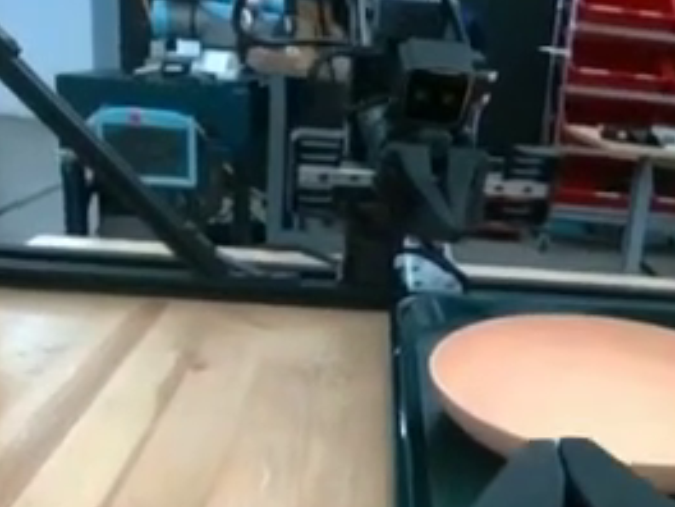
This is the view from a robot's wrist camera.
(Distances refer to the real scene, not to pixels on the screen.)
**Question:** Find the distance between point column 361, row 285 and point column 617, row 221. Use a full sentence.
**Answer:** Point column 617, row 221 lies at a distance from point column 361, row 285 of about 317.2 centimetres.

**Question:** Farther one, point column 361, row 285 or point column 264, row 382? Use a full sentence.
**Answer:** When point column 361, row 285 and point column 264, row 382 are compared by camera distance, the farther is point column 361, row 285.

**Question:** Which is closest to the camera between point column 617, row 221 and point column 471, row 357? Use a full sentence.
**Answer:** Depth-wise, of point column 617, row 221 and point column 471, row 357, the nearer is point column 471, row 357.

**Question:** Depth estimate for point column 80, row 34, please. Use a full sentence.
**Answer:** The estimated depth of point column 80, row 34 from the camera is 506.9 centimetres.

